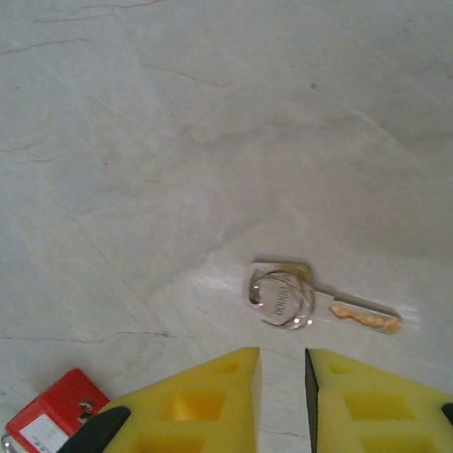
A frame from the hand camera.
**Question:** If the image gets a direction arrow showing which way the small red padlock near (x=54, y=415) must move to reach the gripper, does it point left or right?
**Answer:** Right

**Question:** If the small red padlock near (x=54, y=415) and the key near (x=285, y=294) traded places in a tray, with the small red padlock near (x=54, y=415) moving to where the key near (x=285, y=294) is, which way in the image would the small red padlock near (x=54, y=415) move, left or right?
**Answer:** Right

**Question:** If you crop this photo from the bottom edge upward, is the key near (x=285, y=294) the last of the two to be cut away, compared with the small red padlock near (x=54, y=415)?
**Answer:** Yes

